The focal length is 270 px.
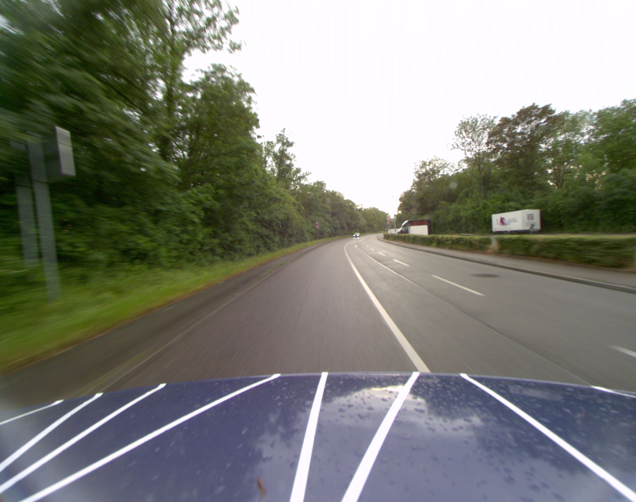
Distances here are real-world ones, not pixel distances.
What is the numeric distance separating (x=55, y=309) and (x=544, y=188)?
46.3 meters

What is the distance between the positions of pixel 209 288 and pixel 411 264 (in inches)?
375

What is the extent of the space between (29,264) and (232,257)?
31.7 ft

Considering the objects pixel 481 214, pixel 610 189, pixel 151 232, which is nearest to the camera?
pixel 151 232

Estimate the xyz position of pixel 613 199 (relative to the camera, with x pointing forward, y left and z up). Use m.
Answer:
(22.56, -25.77, 4.46)

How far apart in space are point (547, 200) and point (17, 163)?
4168 centimetres

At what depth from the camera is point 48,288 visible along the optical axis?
595 cm

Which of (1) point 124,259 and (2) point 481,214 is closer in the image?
(1) point 124,259

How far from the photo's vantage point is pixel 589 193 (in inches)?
962

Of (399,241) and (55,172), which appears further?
(399,241)

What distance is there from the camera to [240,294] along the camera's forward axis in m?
7.51

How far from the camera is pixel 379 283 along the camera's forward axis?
8.73 metres

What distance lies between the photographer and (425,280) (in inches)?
356

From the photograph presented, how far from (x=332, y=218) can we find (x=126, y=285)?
70.1 m

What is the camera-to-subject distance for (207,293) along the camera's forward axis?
799 cm

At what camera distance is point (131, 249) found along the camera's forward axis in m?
9.20

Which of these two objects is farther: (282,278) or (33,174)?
(282,278)

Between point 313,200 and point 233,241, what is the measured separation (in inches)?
1646

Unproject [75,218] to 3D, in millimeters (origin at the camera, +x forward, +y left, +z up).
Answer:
(8163, 7151, 966)

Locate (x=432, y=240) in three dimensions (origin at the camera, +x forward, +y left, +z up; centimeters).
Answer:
(2247, -964, 95)

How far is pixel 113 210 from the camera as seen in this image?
10557 mm

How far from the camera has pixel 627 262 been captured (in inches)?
289

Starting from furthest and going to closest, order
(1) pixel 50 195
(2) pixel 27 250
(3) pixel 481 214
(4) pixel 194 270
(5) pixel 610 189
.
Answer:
(3) pixel 481 214 → (5) pixel 610 189 → (4) pixel 194 270 → (1) pixel 50 195 → (2) pixel 27 250
